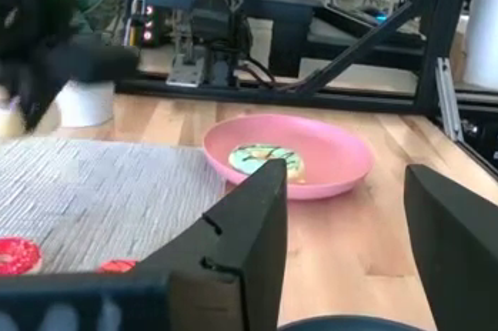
Prompt: distance left right from fingers to the green iced donut at (251, 154)?
(1) left 79 mm (2) right 79 mm
Response: 1

Prompt: Sideways, where's the red donut at (3, 256) compared to the fingertips?
(1) left 228 mm (2) right 228 mm
Response: 1

Prompt: i need the depth for the red donut at (3, 256)
(1) 323 mm (2) 482 mm (3) 720 mm (4) 216 mm
Response: 1

Prompt: Vertically, in the tool's frame, how far is it from the tool tip's line to the red donut at (3, 256)?
(1) up 157 mm (2) down 157 mm
Response: 2

